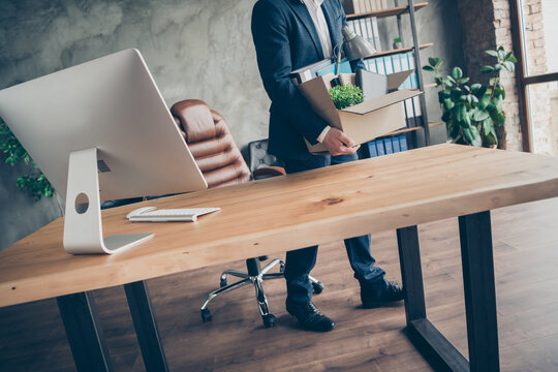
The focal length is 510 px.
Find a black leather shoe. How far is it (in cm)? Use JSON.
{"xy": [310, 316], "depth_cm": 226.1}
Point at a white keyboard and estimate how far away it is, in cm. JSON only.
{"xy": [167, 214], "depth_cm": 154.4}
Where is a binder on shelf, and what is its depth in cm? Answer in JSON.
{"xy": [376, 33], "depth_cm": 427.5}
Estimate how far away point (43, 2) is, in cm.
448.9
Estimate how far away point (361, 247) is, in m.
2.26
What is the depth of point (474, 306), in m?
1.45
